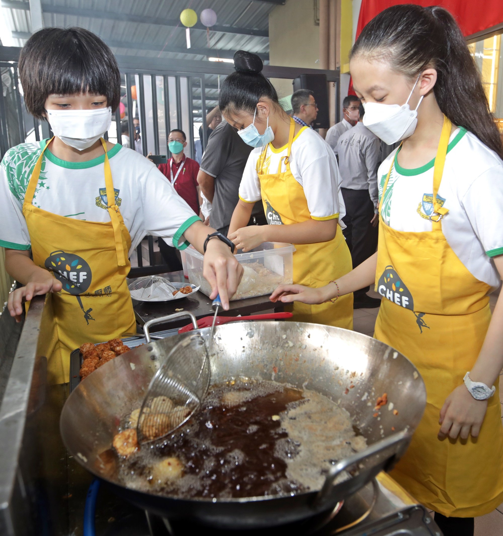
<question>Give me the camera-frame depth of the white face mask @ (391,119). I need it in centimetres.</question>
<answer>117.1 centimetres</answer>
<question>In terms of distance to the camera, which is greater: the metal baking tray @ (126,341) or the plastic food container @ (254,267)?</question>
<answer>the plastic food container</answer>
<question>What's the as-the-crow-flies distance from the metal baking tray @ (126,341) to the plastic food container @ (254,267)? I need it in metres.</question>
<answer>0.662 metres</answer>
